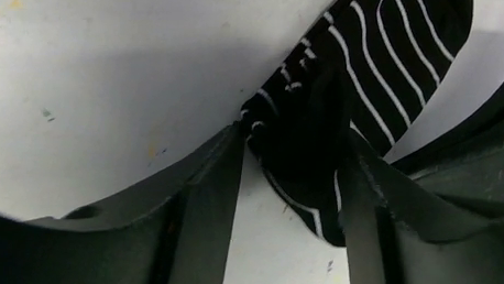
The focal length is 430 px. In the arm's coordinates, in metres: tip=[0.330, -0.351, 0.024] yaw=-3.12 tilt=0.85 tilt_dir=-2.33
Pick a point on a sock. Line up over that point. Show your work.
Sock: at (373, 61)
Where the gripper would land: (288, 135)
Gap right in the image ≈ 0.043 m
Gap up in the image ≈ 0.019 m
Image right, in the arm's axes = (cos(yaw), sin(yaw)) = (cos(-3.12), sin(-3.12)) = (-1.000, -0.022)
Image up, in the arm's axes = (-sin(yaw), cos(yaw)) = (0.022, -1.000)
Move = gap right × image right + gap up × image up = 0.043 × (-1.000, -0.022) + 0.019 × (0.022, -1.000) = (-0.043, -0.020) m
Goal = tip + move = (0.330, -0.351) + (-0.043, -0.020) = (0.287, -0.371) m
Distance to move = √((-0.043)² + (-0.020)²) = 0.047 m
Lined up to begin with (within 0.02 m)? 0.047 ≥ 0.02, so no
